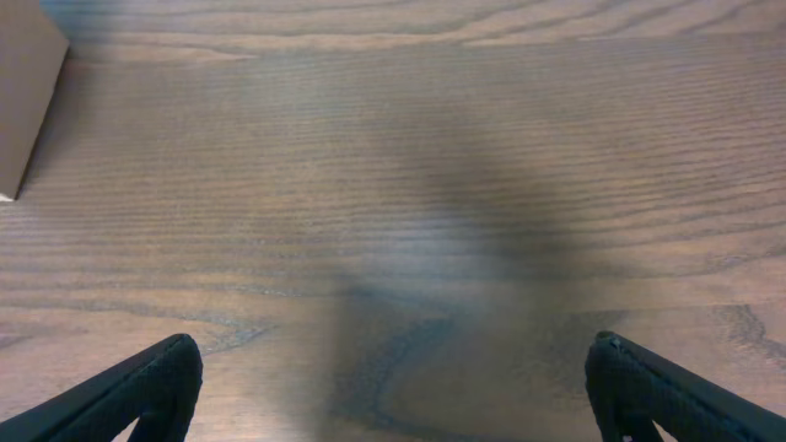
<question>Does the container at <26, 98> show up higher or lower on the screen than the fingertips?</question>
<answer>higher</answer>
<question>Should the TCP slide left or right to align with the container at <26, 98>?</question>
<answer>left</answer>
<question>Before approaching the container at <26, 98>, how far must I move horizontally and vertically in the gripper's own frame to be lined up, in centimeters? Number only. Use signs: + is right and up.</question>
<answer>-21.3, 4.0</answer>
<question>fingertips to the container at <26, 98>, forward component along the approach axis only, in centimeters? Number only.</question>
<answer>16.5</answer>
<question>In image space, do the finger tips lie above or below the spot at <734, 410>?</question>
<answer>above</answer>
